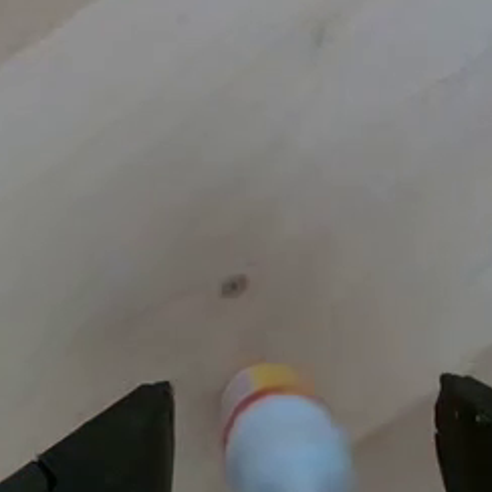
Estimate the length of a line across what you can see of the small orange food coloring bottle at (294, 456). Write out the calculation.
Actual size ≈ 1.8 cm
Opposite edges: (224, 456), (349, 456)
Size in pixels = 349 - 224 = 125 px
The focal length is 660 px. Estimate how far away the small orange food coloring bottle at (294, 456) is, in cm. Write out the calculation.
Depth = focal length * actual size / size in pixels = 660 * 1.8 / 125 = 9.5 cm
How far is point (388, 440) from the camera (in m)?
0.123
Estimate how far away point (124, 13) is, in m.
0.113
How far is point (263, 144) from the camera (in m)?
0.117
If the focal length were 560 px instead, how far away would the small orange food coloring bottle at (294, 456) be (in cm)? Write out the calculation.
Depth = focal length * actual size / size in pixels = 560 * 1.8 / 125 = 8.1 cm
